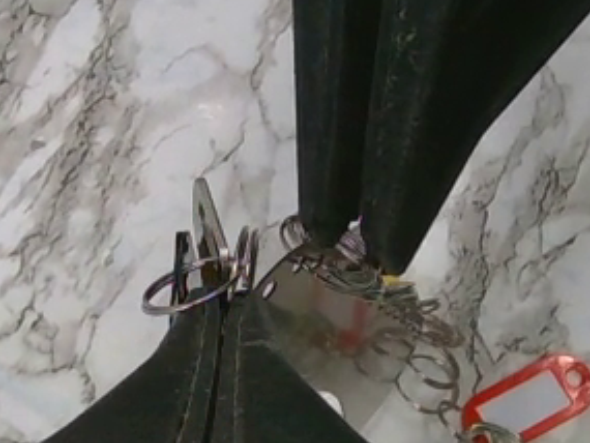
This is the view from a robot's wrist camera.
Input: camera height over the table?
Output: about 295 mm
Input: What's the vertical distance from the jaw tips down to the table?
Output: about 155 mm
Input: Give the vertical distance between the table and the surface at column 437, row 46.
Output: about 206 mm
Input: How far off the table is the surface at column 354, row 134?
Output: about 186 mm
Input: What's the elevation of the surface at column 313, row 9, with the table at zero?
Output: about 203 mm
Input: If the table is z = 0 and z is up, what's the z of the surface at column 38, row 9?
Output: about 0 mm
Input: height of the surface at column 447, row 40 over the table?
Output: about 206 mm
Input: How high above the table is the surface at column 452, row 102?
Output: about 198 mm
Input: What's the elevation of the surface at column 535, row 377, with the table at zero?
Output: about 0 mm
